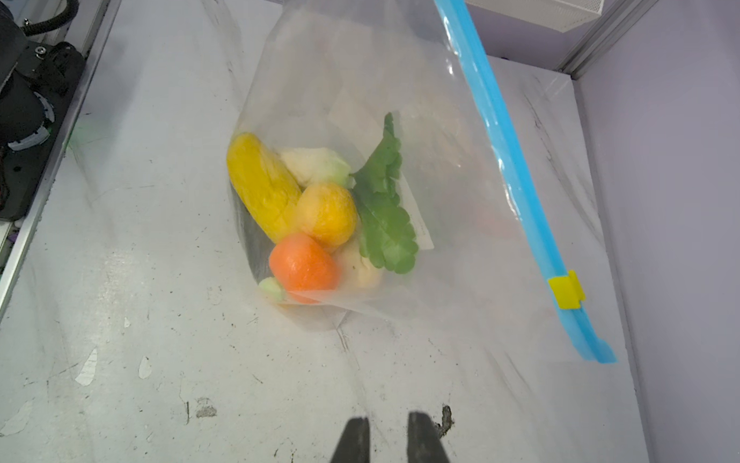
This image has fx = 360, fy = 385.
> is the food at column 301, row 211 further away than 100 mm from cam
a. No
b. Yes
b
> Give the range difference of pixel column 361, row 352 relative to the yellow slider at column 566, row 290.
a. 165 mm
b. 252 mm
b
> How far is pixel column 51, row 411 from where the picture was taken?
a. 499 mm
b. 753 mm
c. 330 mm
c
